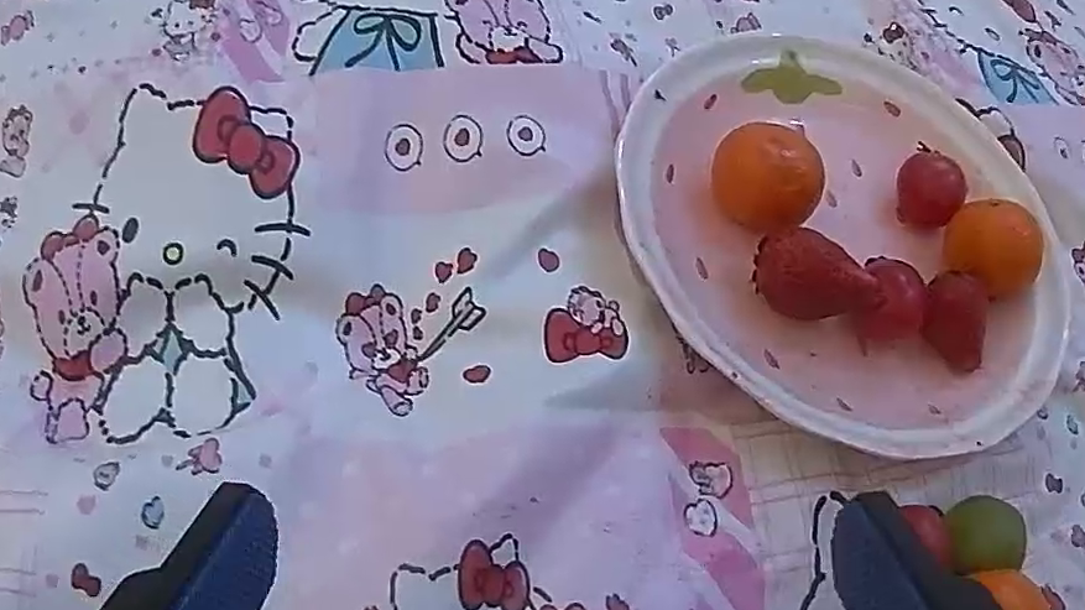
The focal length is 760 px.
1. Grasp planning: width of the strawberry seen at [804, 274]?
3.8 cm
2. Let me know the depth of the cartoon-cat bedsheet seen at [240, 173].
24.6 cm
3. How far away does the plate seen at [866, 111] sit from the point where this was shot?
32.6 cm
